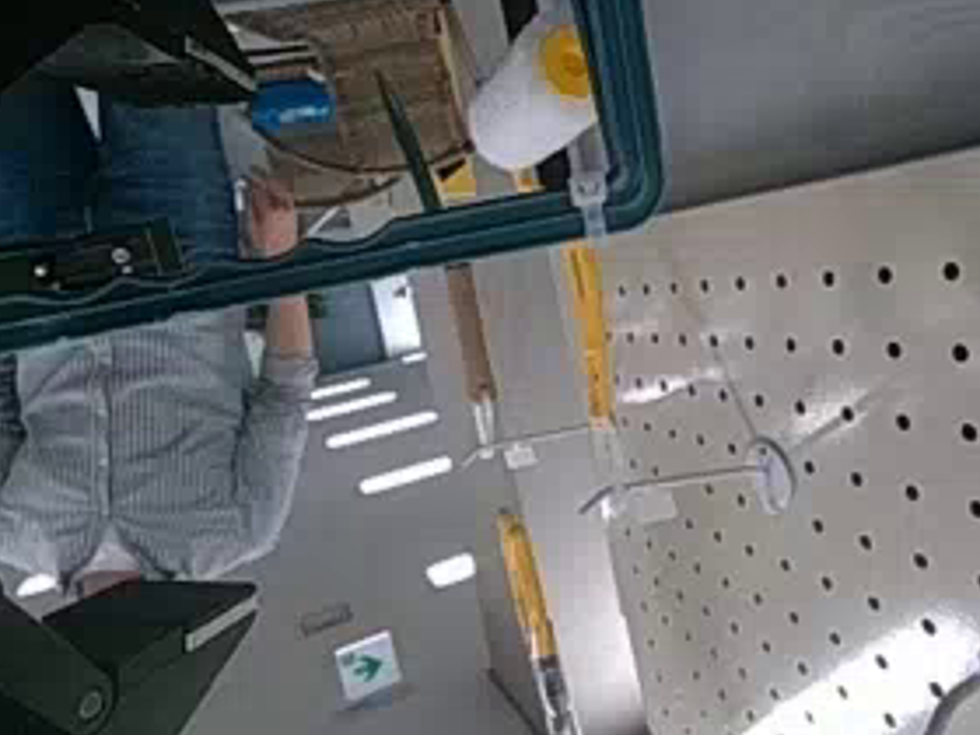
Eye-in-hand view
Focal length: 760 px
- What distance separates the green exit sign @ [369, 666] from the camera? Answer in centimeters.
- 319.6 cm.
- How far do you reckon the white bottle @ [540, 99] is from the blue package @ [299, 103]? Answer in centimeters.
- 192.3 cm.
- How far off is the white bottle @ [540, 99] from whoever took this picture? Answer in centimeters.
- 26.9 cm.
